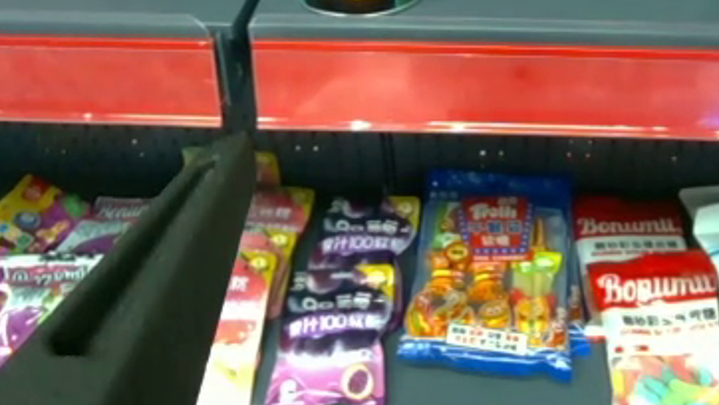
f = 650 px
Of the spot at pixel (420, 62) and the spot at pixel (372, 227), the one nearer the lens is the spot at pixel (420, 62).
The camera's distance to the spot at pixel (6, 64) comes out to 12.9 inches.
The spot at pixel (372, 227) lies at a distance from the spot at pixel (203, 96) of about 16.3 inches.
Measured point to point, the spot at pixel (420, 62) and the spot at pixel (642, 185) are 20.7 inches apart.
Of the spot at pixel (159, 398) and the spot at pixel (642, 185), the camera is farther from the spot at pixel (642, 185).
